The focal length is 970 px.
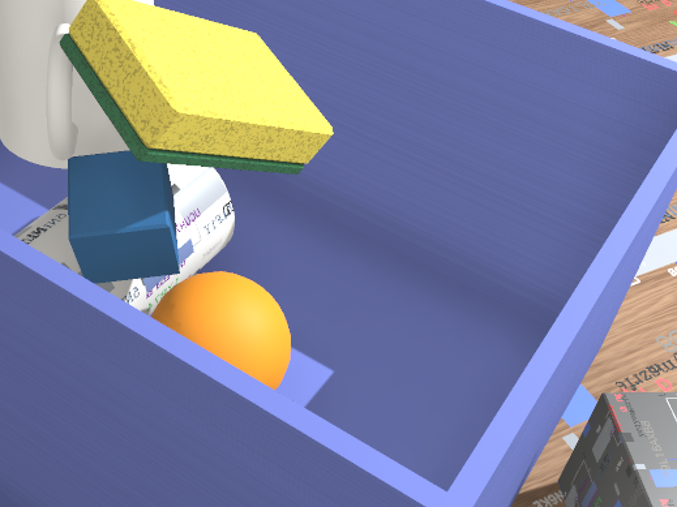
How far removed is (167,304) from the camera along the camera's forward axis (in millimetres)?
434

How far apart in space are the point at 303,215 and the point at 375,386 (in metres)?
0.13

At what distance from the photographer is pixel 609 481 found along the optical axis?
417 mm

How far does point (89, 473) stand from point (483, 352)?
0.24 metres

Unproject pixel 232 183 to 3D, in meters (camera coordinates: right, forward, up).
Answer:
(-0.065, 0.591, 0.043)

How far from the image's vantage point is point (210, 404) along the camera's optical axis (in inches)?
10.92

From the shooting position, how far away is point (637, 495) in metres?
0.39

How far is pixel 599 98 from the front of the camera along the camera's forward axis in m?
0.45

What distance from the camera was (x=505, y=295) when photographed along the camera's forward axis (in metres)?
0.54

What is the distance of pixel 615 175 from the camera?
18.30 inches

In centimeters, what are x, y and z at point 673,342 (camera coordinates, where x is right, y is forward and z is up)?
(18.1, 54.7, -4.8)

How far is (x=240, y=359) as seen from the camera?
1.383 ft

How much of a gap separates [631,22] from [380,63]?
0.39m

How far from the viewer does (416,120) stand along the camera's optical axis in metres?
0.51

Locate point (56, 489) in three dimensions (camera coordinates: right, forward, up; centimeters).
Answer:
(-10.9, 37.2, -9.2)
